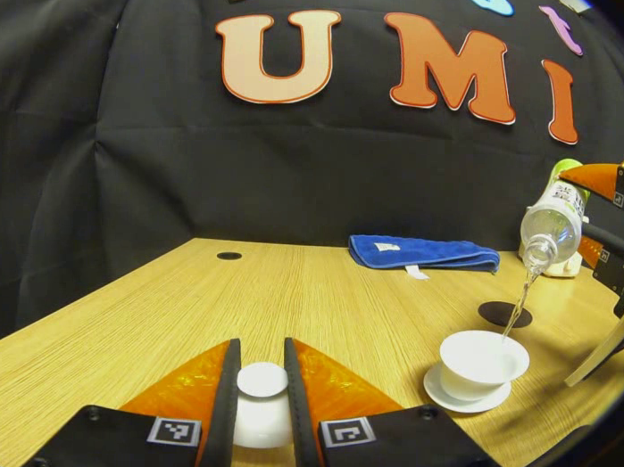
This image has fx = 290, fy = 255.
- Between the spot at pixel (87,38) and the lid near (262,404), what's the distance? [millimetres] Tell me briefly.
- I get 876mm.
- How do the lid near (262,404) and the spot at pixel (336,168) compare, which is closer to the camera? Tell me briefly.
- The lid near (262,404).
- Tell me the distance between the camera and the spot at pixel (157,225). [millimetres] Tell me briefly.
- 685mm from the camera.
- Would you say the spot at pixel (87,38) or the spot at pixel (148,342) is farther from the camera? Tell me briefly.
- The spot at pixel (87,38) sits farther back.
